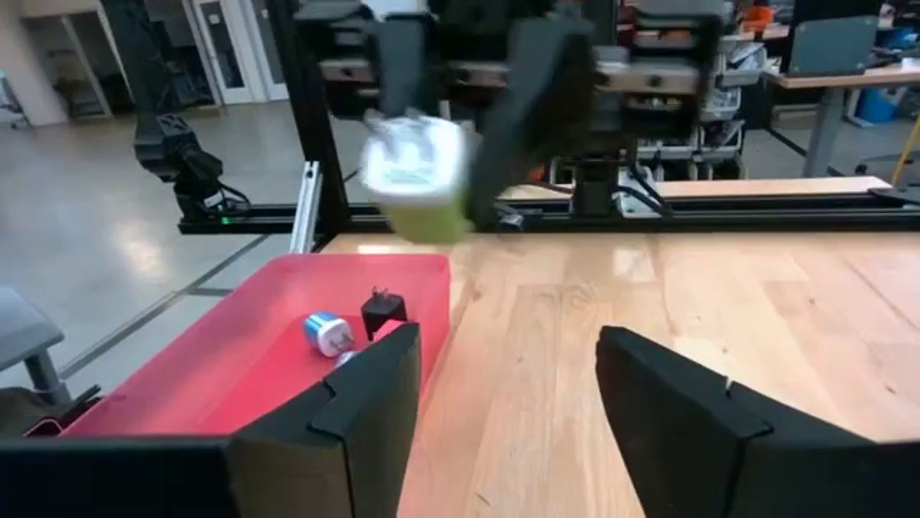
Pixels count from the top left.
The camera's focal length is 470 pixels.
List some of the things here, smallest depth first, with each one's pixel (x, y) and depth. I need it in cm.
1. wooden desk: [512, 422], 32.8 cm
2. black power adapter: [383, 305], 40.7 cm
3. red plastic bin: [250, 354], 42.0 cm
4. wooden desk: [861, 183], 59.1 cm
5. gray chair: [26, 334], 65.4 cm
6. wooden desk: [828, 123], 195.8 cm
7. blue bucket: [876, 105], 319.9 cm

